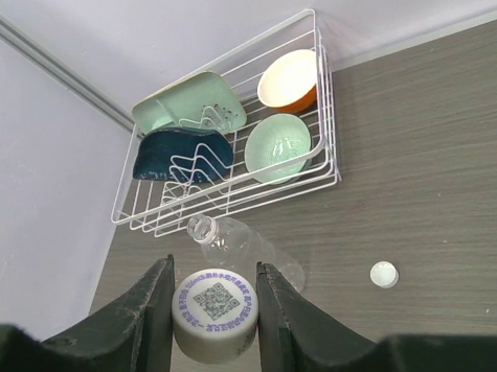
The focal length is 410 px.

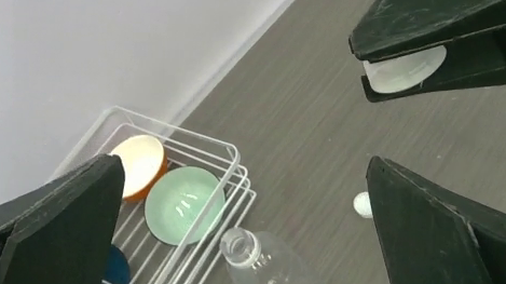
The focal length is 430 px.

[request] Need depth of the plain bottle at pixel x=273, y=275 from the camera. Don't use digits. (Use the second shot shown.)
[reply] three hundred seventy-seven millimetres
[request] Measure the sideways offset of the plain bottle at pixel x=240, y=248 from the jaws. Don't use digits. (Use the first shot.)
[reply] right: nineteen millimetres
